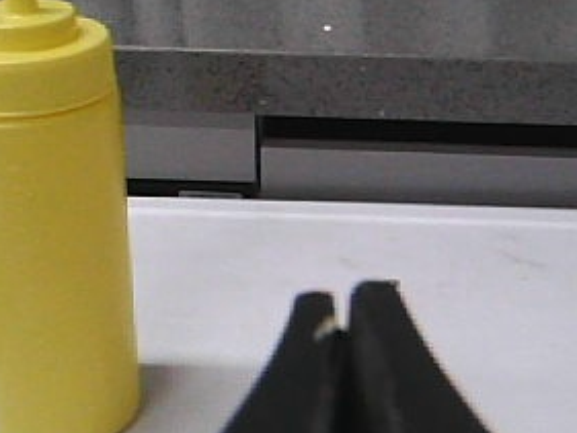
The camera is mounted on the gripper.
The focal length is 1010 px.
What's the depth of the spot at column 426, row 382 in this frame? 0.092 m.
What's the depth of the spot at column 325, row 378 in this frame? 0.093 m.
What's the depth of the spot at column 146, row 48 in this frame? 0.580 m.
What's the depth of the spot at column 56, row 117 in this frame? 0.353 m.
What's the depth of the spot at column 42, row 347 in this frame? 0.391 m.
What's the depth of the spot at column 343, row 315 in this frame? 0.416 m.
